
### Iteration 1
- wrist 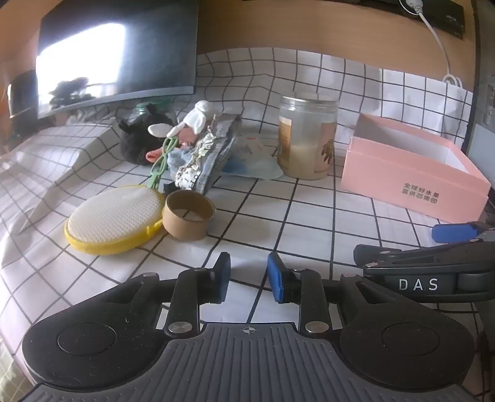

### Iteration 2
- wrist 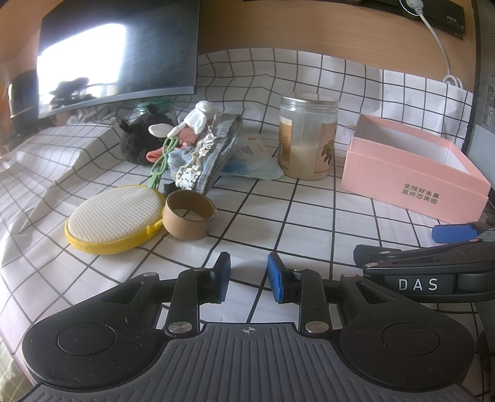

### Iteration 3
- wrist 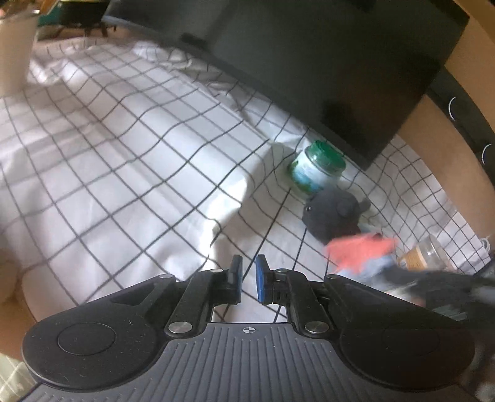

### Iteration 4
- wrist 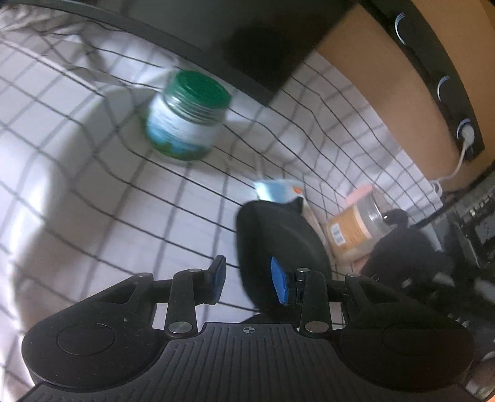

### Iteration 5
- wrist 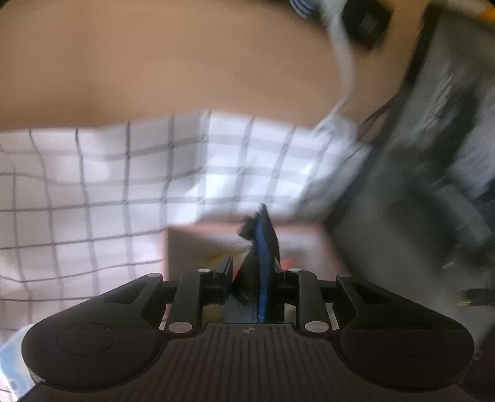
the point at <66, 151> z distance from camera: 5.9 inches
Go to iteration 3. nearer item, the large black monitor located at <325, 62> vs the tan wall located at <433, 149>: The large black monitor
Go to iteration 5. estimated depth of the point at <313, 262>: 11.1 inches
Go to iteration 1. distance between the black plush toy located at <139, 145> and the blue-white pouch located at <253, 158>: 6.2 inches
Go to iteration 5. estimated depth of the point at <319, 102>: 10.6 inches
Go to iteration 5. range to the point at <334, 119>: 10.0 inches
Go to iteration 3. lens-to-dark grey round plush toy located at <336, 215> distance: 10.9 inches
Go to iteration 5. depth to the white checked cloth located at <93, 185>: 7.6 inches
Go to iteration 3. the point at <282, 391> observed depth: 1.5 inches
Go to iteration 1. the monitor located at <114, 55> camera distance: 14.4 inches
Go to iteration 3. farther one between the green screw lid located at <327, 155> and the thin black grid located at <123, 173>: The green screw lid
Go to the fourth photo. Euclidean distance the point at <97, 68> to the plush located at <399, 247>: 15.9 inches
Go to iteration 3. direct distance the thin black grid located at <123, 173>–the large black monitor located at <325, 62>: 12.9 inches
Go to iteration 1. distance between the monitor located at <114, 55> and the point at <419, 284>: 23.3 inches
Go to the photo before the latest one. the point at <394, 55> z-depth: 11.2 inches
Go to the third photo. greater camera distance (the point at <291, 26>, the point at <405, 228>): The point at <405, 228>
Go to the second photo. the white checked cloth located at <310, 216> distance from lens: 8.7 inches
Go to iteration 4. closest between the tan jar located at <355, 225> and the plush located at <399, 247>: The plush
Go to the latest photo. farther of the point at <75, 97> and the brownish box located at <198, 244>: The brownish box located at <198, 244>
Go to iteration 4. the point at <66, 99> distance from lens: 5.3 inches
